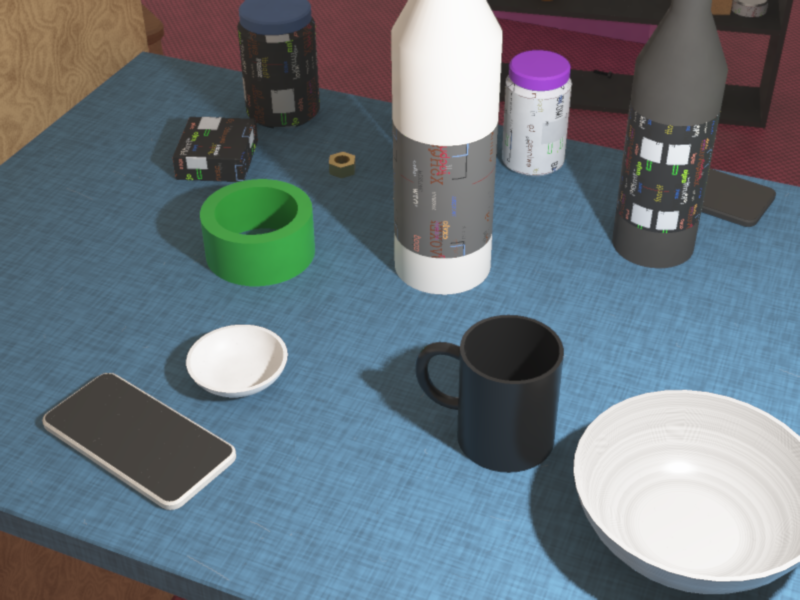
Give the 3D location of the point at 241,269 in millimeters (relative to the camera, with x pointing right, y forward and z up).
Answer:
(-141, 1043, 27)

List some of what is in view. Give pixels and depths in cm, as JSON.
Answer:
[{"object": "bowl", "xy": [693, 490], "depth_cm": 85.7}]

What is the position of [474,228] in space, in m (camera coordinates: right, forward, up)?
(0.064, 1.006, 0.062)

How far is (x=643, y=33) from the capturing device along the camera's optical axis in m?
3.264

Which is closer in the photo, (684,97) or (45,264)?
(684,97)

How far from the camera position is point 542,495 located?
2.824 feet

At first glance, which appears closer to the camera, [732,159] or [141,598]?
[141,598]

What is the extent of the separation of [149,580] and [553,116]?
0.587m

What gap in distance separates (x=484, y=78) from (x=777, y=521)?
397mm

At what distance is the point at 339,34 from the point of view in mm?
3348

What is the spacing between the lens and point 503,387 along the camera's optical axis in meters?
0.823

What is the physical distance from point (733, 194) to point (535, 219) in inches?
7.79

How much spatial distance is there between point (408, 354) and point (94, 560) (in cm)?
30.1

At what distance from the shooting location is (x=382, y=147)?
48.52 inches

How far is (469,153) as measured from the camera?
0.954 metres

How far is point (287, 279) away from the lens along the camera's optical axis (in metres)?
1.059

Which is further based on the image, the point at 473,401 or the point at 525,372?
the point at 525,372

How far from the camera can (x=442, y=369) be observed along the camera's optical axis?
0.967m
